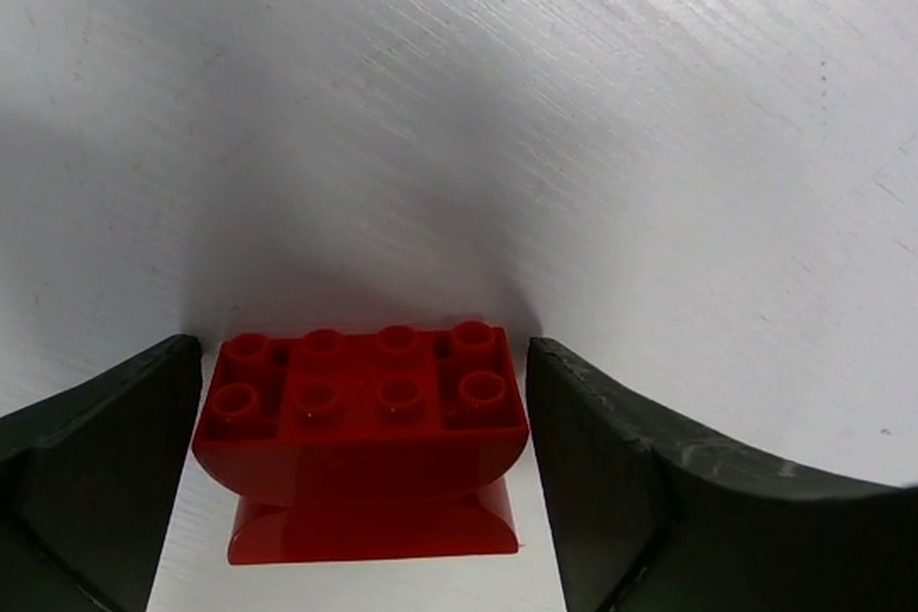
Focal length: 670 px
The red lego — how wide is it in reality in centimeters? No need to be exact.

6

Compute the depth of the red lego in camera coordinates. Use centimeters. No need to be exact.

12

